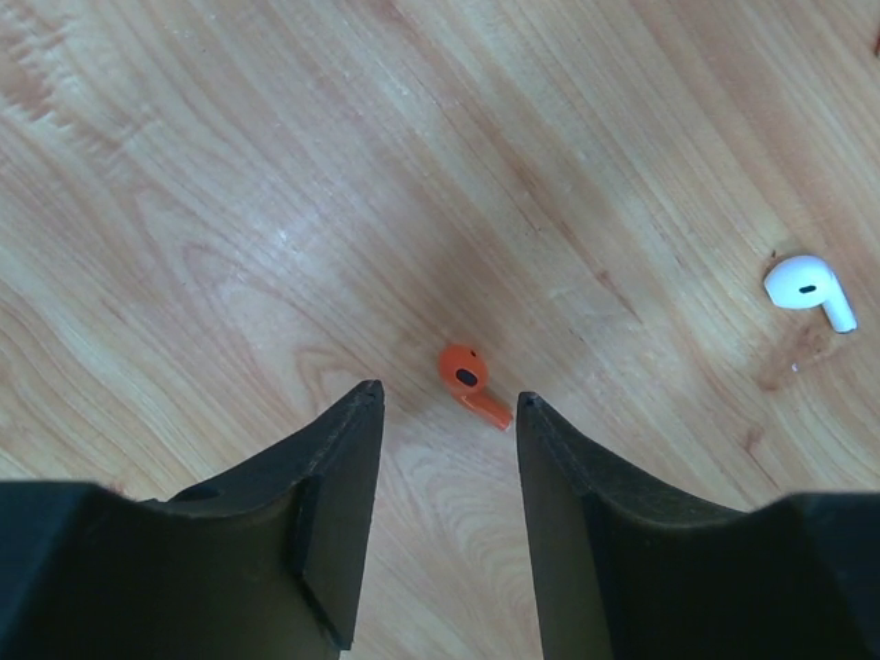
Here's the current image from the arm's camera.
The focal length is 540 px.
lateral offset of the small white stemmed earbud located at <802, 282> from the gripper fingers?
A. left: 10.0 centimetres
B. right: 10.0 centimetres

B.

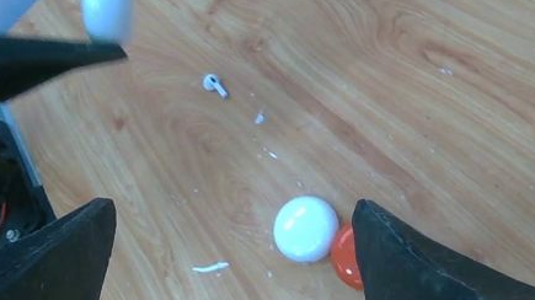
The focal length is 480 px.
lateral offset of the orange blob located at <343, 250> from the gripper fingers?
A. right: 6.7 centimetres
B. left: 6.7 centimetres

A.

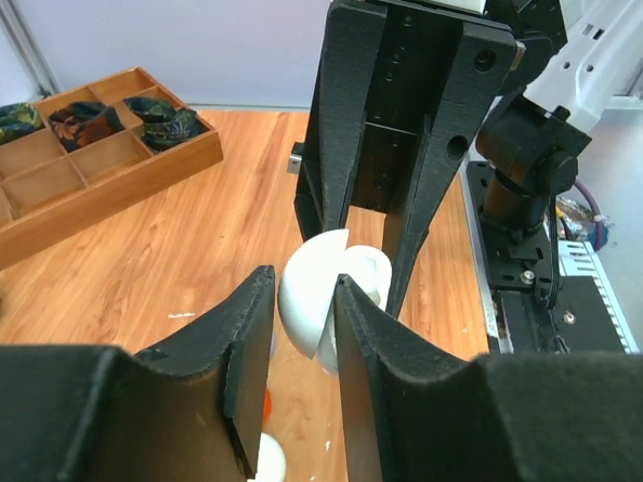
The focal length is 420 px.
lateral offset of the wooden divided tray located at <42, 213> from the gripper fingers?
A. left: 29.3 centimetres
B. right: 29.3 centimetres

A.

